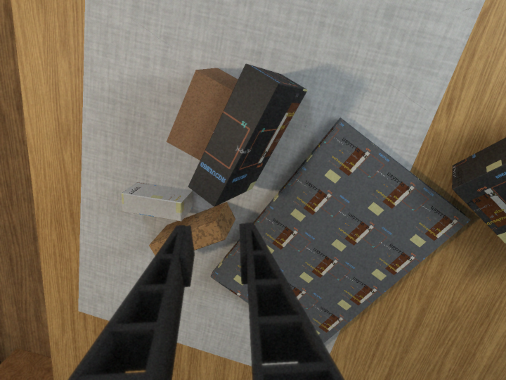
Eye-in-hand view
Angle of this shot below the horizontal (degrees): 67°
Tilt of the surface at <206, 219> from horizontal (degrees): 90°
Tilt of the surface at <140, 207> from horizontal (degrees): 0°
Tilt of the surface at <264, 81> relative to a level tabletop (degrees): 17°
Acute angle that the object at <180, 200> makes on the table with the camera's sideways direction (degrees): 5°
